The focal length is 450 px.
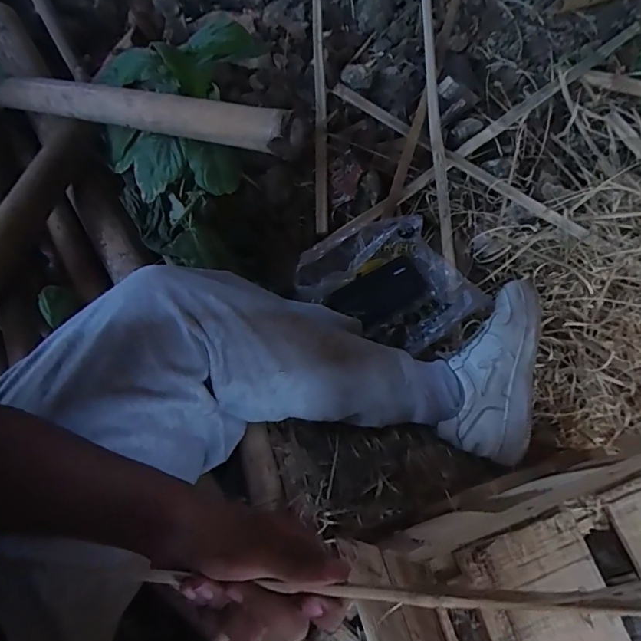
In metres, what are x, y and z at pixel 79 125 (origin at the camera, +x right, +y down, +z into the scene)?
(-0.414, -0.335, 0.762)

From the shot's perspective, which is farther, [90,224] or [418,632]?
[90,224]

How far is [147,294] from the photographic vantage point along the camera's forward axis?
50.4cm

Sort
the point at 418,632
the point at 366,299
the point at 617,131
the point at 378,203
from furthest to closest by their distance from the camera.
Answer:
the point at 617,131 > the point at 378,203 > the point at 366,299 > the point at 418,632

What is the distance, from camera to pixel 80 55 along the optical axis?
955mm

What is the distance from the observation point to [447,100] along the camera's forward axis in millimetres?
937

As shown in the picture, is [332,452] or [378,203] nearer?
[332,452]

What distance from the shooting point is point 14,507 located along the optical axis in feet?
1.154

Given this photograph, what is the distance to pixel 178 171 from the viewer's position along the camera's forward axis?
66.7cm

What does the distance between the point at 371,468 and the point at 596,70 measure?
3.215 feet

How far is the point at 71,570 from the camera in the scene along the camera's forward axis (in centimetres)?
43.0

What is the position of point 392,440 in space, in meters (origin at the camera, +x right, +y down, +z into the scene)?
(0.111, 0.186, 0.704)

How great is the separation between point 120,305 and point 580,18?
3.932 ft

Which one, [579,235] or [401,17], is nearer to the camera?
[579,235]

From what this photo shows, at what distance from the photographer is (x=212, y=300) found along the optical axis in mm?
538

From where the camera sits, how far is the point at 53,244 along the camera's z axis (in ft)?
2.444

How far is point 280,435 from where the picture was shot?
2.218 ft

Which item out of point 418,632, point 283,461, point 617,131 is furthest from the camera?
point 617,131

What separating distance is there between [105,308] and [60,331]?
53 millimetres

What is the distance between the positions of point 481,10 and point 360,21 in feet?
0.946

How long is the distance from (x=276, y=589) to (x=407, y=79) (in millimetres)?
993

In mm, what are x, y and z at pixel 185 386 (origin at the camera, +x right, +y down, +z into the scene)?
(-152, 74, 506)

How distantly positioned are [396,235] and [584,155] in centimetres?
47.6
